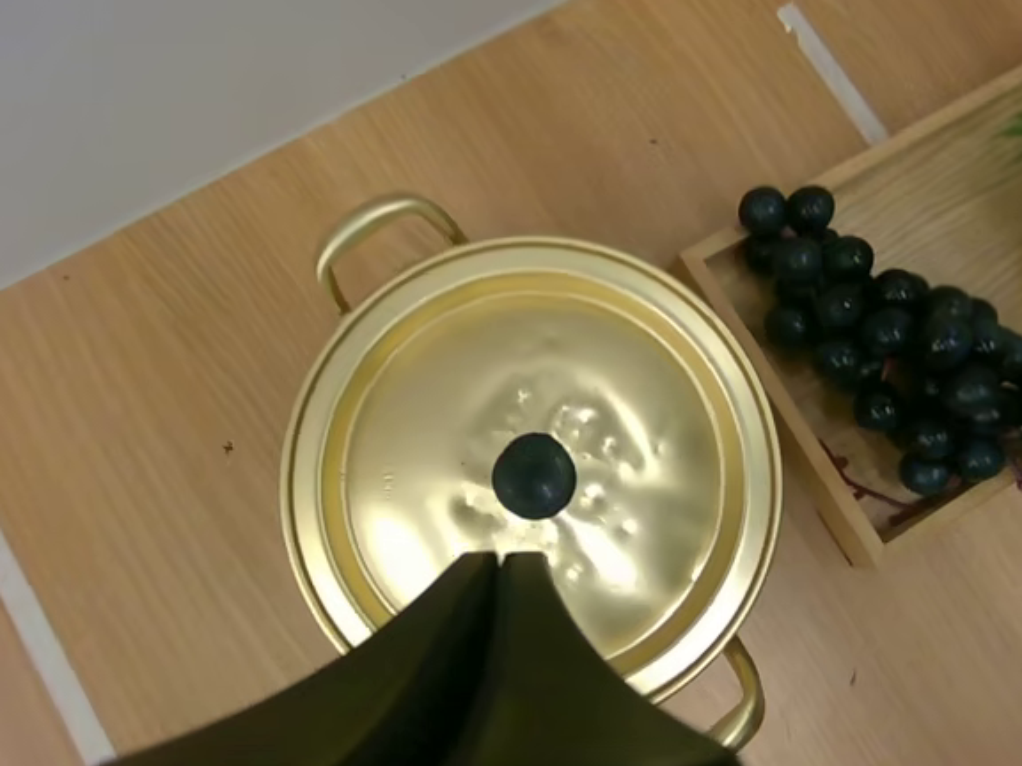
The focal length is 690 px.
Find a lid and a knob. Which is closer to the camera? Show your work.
Lid: at (444, 417), depth ~ 23.8 cm
Knob: at (531, 474), depth ~ 21.0 cm
Comparison: 21.0 < 23.8
Closer to the camera: knob
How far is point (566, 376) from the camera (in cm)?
24.2
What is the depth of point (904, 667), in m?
0.307
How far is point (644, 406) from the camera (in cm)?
24.3
